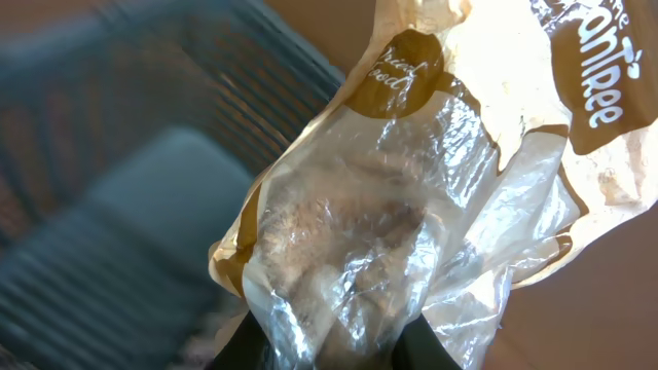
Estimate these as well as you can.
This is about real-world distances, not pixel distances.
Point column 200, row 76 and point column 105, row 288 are 31 centimetres apart.
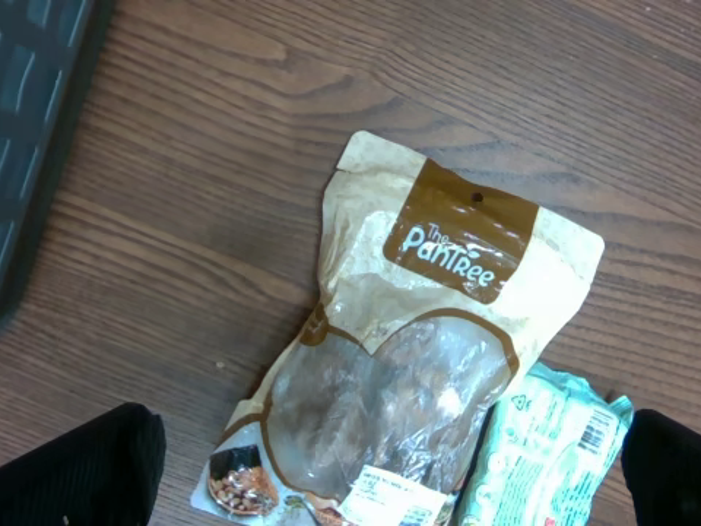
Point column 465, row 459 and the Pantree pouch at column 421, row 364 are 6 centimetres apart.
